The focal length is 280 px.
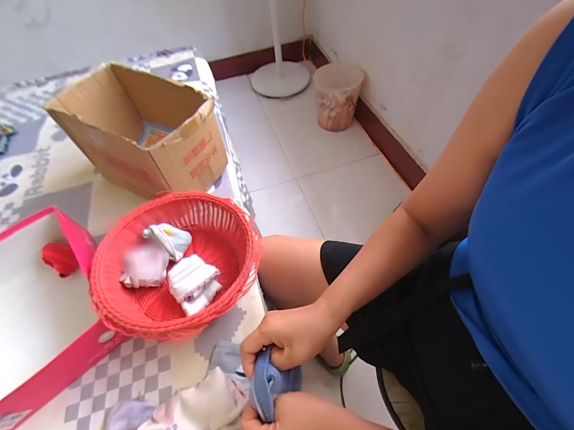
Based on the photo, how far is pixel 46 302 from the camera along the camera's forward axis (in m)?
0.573

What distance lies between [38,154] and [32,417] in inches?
27.49

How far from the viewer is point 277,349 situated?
0.342 meters

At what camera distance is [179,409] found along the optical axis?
0.415 m

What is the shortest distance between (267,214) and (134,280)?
680 mm

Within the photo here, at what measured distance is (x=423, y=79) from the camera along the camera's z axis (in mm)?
919

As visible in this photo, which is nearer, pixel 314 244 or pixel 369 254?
pixel 369 254

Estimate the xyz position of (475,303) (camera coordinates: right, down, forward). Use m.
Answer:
(0.221, 0.103, 0.328)

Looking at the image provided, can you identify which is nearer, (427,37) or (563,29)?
(563,29)

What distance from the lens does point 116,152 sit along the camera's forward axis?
566 mm

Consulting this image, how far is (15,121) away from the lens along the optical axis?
91.7 cm

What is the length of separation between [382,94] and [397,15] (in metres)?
0.368

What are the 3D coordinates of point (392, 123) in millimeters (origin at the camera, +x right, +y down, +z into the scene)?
(458, -395, 1210)

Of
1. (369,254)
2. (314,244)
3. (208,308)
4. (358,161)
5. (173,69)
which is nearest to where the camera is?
(369,254)

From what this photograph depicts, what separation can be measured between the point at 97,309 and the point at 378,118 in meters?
1.263

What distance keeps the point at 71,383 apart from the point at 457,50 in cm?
117.9

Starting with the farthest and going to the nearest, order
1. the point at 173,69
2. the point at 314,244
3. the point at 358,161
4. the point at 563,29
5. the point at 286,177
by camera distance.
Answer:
the point at 286,177 → the point at 358,161 → the point at 173,69 → the point at 314,244 → the point at 563,29

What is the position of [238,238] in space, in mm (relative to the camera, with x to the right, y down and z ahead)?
(-100, 49, 580)

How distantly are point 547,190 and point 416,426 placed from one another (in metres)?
0.421

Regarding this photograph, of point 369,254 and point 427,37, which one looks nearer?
point 369,254

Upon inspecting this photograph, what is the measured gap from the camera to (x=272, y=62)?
180.8 cm

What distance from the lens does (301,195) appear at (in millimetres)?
1248

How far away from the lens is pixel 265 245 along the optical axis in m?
0.572
